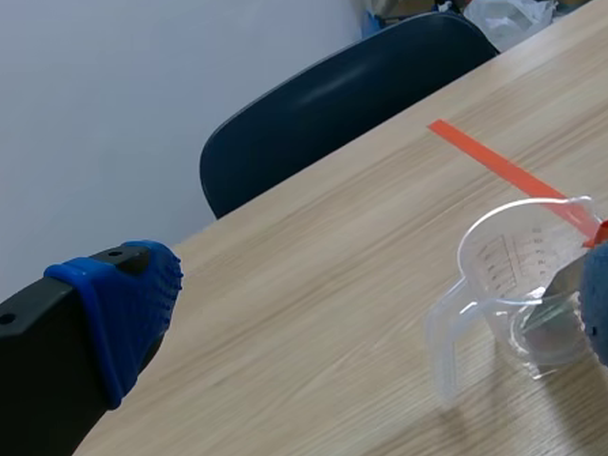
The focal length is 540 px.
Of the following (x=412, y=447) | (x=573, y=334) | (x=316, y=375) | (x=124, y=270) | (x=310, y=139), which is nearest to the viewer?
(x=124, y=270)

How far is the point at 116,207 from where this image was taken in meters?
0.909

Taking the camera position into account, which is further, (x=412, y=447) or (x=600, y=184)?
(x=600, y=184)

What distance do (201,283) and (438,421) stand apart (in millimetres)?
323

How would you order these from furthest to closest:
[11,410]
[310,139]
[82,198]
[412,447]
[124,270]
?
1. [82,198]
2. [310,139]
3. [412,447]
4. [124,270]
5. [11,410]

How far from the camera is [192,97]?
1.136 metres

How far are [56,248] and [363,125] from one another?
0.478 metres

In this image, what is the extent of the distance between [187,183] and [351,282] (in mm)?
651

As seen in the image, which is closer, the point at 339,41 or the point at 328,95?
the point at 328,95

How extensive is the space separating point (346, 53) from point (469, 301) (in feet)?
1.638

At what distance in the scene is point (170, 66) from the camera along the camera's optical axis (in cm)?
108.9

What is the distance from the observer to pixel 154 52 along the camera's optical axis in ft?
3.445

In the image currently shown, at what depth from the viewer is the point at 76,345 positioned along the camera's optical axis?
3.46 inches

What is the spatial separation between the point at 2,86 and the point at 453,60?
622 millimetres

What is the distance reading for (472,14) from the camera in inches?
88.30

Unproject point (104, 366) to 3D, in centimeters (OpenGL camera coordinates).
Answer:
(-3.5, -2.4, -9.4)

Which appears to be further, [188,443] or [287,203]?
[287,203]

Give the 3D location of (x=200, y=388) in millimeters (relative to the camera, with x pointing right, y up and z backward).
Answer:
(-92, -144, -479)

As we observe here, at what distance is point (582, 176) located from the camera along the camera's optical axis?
0.474m

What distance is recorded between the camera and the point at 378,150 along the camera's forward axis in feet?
2.140

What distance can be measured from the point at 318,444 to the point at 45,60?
0.727m

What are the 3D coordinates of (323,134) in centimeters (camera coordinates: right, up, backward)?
(2.6, 12.6, -72.3)

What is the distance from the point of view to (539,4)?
2.190 m
